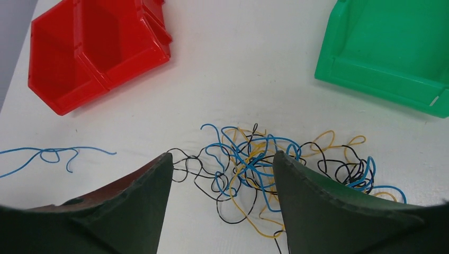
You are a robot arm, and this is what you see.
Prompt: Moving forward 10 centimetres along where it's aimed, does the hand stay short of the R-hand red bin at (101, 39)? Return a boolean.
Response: true

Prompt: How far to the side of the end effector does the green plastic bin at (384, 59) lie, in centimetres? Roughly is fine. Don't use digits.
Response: eighteen centimetres to the right

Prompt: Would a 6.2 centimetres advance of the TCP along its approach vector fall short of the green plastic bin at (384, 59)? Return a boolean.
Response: true

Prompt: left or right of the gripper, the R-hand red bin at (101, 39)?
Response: left

